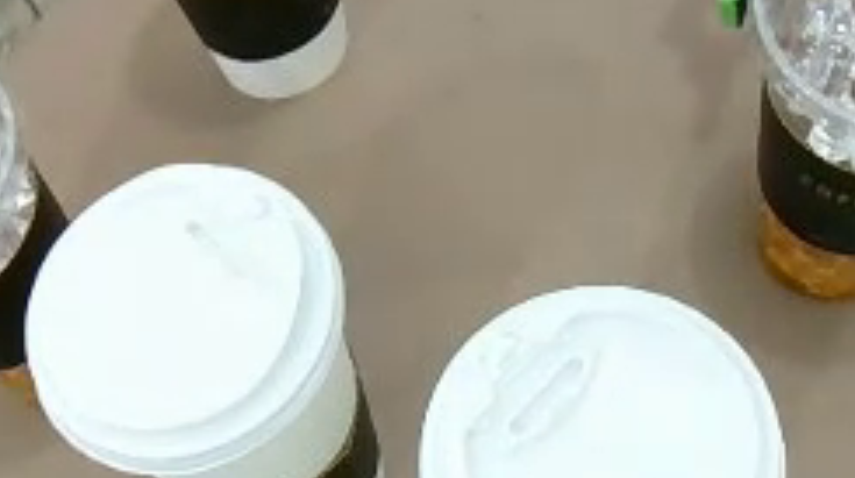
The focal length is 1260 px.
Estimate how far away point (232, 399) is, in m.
0.30
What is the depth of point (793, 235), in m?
0.43
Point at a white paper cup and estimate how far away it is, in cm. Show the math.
Location: (186, 308)
Edge pixels: (42, 407), (342, 342)
Span in the image = √((342 - 42)² + (407 - 342)²) = 307 px
Actual span ≈ 7.8 cm
Distance = focal length · actual span / span in the image = 1260 · 7.8 / 307 = 32.0 cm
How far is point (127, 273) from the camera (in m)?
0.32
